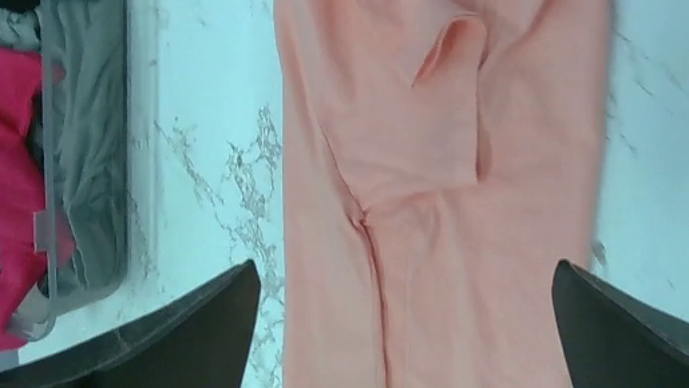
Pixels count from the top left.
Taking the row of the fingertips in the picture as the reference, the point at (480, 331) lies below it.
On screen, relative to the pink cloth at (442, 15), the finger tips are lower.
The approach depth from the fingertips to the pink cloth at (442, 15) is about 0.242 meters.
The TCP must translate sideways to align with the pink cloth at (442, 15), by 0.024 meters right.
